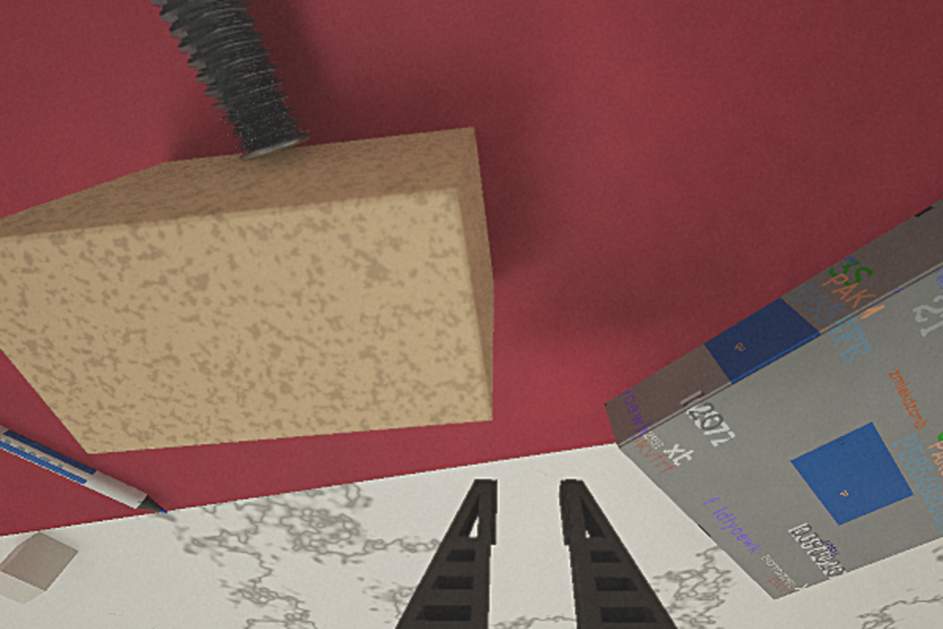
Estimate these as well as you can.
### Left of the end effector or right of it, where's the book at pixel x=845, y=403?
right

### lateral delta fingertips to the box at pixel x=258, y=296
left 5.4 centimetres

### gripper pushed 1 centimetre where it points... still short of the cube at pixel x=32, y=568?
yes

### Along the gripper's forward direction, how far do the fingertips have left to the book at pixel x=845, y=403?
about 3.6 centimetres

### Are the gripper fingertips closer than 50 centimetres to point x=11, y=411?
yes

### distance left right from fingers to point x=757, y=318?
right 8.7 centimetres

